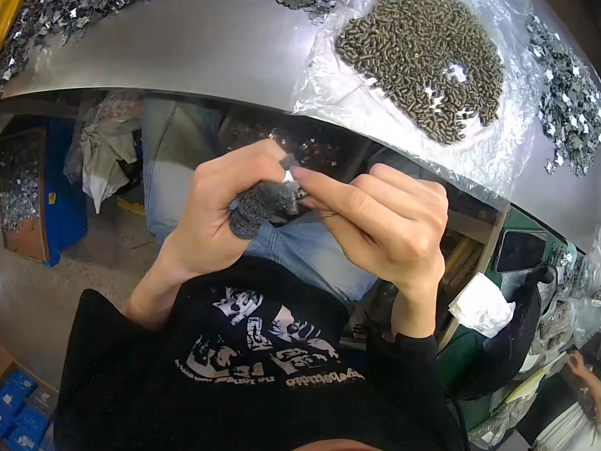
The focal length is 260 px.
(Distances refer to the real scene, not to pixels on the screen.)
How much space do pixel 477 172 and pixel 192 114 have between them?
464mm

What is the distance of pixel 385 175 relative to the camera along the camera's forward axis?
0.573 feet

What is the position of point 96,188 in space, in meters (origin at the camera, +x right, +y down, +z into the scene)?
(-0.513, -0.098, 0.497)

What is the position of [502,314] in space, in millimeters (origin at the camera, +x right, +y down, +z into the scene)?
(351, 153, 331)

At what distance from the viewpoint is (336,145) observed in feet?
3.288

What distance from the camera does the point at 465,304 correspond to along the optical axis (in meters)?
0.346

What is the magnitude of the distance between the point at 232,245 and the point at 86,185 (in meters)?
0.583

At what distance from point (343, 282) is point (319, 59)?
383 mm

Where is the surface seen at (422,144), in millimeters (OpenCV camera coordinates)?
(141, -96, 270)

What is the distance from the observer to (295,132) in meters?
0.979

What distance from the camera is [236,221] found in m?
0.172

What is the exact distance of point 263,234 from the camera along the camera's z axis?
0.474 metres

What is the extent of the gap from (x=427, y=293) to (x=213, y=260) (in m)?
0.197

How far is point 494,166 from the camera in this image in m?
0.285

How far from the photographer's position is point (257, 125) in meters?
0.937

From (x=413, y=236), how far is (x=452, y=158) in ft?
0.660

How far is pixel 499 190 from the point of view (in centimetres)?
29.6
